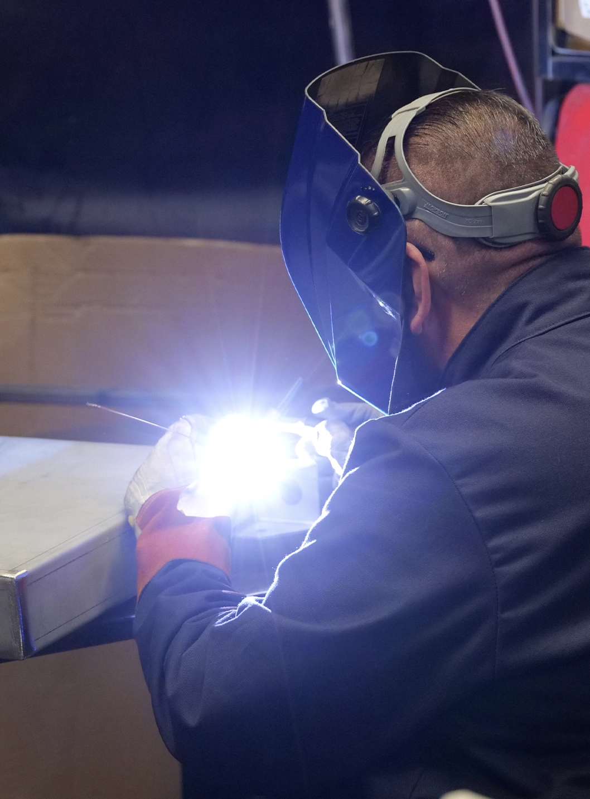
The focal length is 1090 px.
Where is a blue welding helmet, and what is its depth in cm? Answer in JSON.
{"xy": [354, 215], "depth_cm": 104.2}
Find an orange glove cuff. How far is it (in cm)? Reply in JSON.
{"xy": [177, 537], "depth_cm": 109.7}
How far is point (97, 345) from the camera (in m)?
1.553
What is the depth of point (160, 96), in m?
1.463
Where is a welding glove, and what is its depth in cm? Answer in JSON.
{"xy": [165, 499], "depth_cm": 114.0}
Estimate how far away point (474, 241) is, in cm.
100.5
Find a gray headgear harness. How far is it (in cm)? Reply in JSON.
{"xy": [489, 212], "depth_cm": 98.9}
